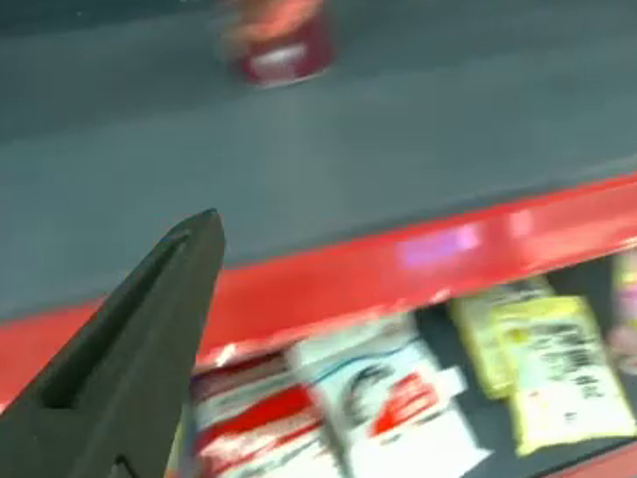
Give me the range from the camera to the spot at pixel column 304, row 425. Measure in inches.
It's 23.6 inches away.
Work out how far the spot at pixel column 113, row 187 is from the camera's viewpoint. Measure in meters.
0.320 meters, roughly.
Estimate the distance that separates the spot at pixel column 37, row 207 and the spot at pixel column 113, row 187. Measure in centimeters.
The distance is about 3.6 centimeters.
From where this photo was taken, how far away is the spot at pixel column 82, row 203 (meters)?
It's about 0.312 meters away.
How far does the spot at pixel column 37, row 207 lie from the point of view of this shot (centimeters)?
Maybe 31.3 centimeters.
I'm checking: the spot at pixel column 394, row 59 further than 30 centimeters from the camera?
Yes
